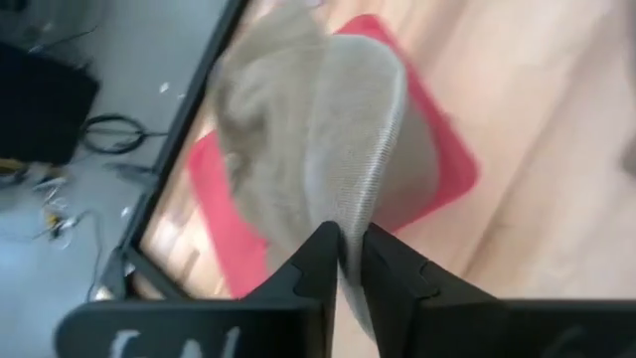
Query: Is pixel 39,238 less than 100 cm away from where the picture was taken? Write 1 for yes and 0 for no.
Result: 0
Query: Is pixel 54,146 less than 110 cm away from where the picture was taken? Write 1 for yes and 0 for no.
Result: 0
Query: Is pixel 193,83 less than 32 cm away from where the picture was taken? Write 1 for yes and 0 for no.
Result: 0
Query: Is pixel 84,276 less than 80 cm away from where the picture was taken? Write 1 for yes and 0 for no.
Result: 0
